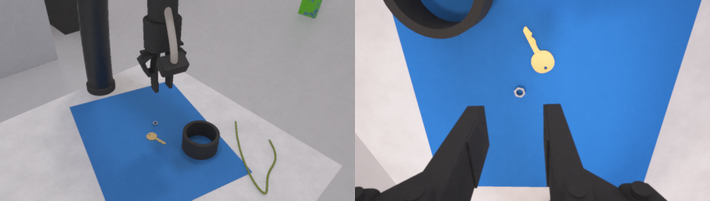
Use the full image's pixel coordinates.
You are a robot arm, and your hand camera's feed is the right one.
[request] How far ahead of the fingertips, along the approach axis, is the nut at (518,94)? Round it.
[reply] 0.17 metres.
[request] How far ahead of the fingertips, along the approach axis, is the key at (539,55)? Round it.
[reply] 0.17 metres.
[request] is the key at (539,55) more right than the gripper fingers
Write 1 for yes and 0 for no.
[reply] 1
